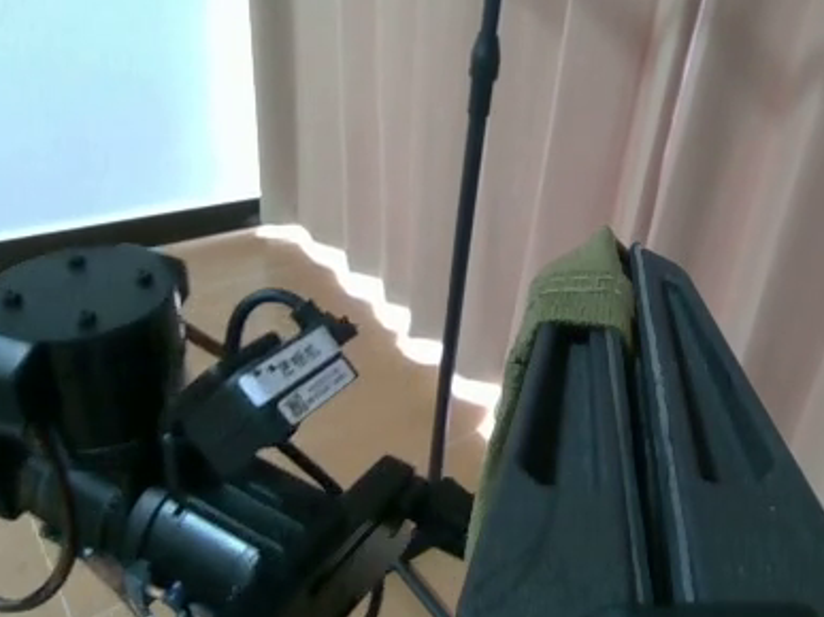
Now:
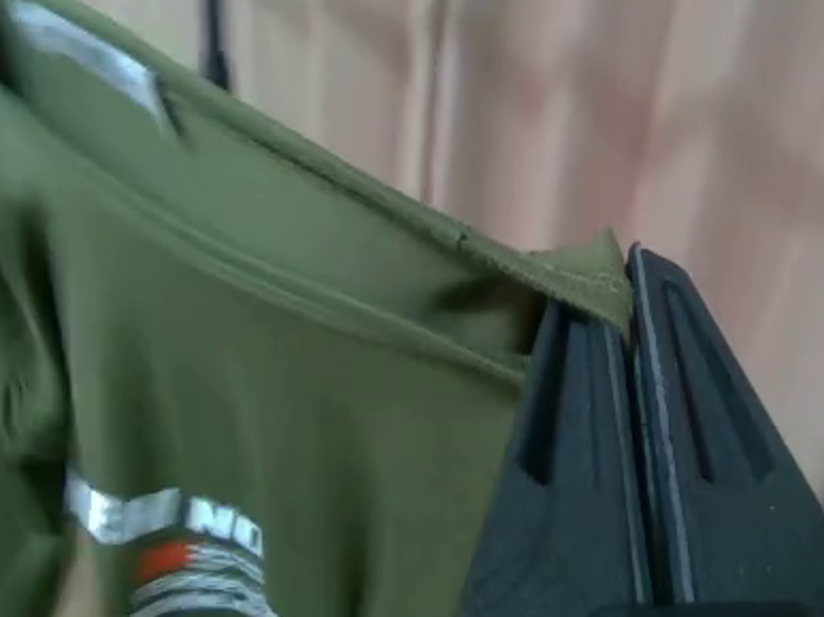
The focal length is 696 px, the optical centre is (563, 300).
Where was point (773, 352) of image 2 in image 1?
out of view
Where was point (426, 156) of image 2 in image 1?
[658, 147]
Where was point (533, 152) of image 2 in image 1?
[771, 151]
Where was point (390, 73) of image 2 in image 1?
[634, 62]
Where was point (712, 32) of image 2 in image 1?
out of view
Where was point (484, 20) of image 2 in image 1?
[741, 12]
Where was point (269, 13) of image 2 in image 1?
[524, 0]
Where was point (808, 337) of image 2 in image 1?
out of view
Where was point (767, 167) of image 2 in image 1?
out of view
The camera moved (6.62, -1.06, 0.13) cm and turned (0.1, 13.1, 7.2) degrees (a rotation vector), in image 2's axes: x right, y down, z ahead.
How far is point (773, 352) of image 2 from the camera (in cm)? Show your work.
Match in image 1: out of view, so can't triangulate
Estimated depth: about 81.4 cm
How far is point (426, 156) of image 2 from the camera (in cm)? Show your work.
Match in image 1: (658, 147)
Lens distortion: small
Without the rotation = (658, 147) rotated by (-0.1, -13.1, -7.2) degrees = (479, 148)
Shift in x = 479 - 426 = 53 px
Pixels from centre = 479 - 563 = -84 px
Depth = (focal length * move right - pixels from centre * move ahead) / shift = (696 * 6.62 - (-84) * 0.13) / 53 = (4607.52 - (-10.92)) / 53 = 4618.44 / 53 = 87.1 cm
